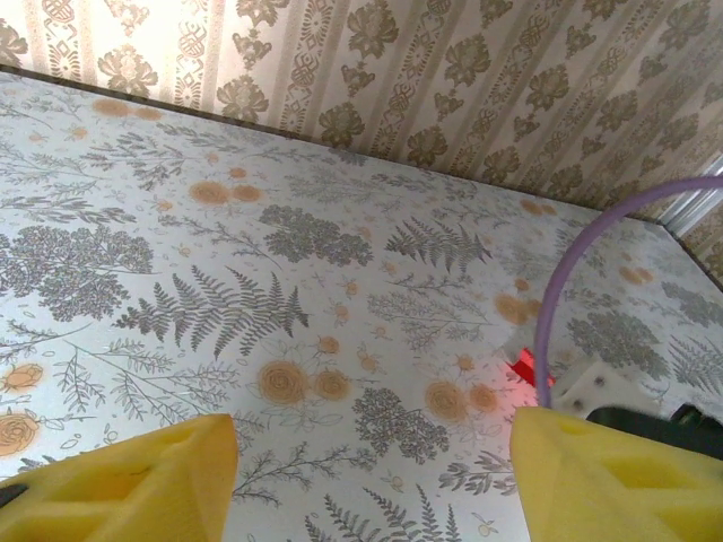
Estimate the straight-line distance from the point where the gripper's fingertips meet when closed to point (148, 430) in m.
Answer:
0.263

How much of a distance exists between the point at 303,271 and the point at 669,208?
2.647 ft

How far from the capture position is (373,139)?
0.671 meters

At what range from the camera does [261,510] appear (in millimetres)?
286

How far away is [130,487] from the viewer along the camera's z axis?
7.4 cm

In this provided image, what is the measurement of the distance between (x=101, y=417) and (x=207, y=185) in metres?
0.276

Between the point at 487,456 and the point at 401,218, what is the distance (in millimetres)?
308

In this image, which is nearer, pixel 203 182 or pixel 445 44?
pixel 203 182

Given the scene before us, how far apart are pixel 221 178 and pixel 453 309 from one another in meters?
0.302

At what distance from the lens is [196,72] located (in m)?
0.564

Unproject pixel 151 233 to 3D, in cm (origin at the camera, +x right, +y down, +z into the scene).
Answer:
(-20.3, -3.7, 41.6)

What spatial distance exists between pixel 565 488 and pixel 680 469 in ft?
0.055

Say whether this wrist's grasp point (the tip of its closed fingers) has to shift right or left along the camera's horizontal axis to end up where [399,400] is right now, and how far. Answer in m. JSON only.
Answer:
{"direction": "right", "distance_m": 0.028}

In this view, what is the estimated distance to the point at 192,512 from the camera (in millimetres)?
73

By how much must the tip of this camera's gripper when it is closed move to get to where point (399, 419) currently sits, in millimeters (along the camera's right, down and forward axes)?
(27, 89, 274)

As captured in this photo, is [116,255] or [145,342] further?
[116,255]

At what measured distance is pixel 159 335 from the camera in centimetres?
34.7

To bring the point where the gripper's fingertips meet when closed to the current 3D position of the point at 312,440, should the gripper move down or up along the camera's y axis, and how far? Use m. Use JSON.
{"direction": "down", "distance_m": 0.093}

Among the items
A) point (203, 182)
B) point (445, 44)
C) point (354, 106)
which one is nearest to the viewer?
point (203, 182)

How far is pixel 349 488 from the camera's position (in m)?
0.315

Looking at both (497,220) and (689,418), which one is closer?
(689,418)

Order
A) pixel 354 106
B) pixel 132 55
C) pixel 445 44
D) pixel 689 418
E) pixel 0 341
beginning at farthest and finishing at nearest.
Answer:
pixel 354 106 > pixel 445 44 > pixel 132 55 > pixel 0 341 > pixel 689 418

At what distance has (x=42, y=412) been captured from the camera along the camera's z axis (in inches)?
11.12

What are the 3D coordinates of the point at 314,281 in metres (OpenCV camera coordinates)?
(-0.051, 0.010, 0.443)

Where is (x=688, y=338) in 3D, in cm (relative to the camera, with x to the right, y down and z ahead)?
(44.9, 9.2, 60.5)

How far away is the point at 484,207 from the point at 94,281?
1.703ft

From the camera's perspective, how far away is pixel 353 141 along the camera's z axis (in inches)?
26.32
